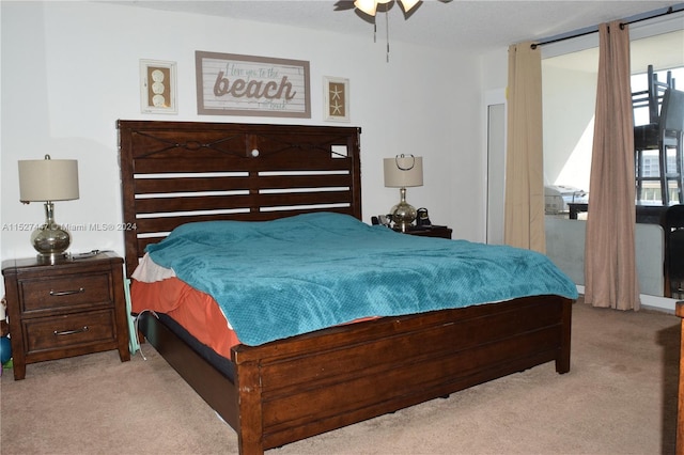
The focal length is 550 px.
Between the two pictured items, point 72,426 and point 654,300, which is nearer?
point 72,426

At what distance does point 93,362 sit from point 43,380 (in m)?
0.34

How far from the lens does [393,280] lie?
2424 mm

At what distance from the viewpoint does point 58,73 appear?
11.8ft

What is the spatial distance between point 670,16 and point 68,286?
4.62 meters

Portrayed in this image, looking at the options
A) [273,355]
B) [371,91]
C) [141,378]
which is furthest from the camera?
[371,91]

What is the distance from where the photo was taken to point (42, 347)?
10.4 ft

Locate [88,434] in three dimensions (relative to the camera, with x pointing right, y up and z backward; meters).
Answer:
(-1.11, -0.90, -2.38)

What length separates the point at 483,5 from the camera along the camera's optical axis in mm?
3992

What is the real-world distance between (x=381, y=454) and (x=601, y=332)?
2277mm

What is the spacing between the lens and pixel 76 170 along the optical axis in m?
3.41

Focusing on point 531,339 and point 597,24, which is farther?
point 597,24

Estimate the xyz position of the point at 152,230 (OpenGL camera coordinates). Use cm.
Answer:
(-136, -2, -390)

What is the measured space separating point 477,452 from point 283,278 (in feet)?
3.46

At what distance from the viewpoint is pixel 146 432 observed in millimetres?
2396

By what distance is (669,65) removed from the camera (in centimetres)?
425

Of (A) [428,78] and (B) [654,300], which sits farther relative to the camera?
(A) [428,78]

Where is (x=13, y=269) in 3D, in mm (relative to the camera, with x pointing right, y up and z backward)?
(-1851, -238, -3072)

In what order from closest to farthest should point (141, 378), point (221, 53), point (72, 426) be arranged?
point (72, 426), point (141, 378), point (221, 53)

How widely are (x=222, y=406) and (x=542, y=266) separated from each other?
1786 mm

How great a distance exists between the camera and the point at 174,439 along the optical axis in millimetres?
2322

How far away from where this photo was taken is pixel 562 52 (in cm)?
490

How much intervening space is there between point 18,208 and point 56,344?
0.96 meters
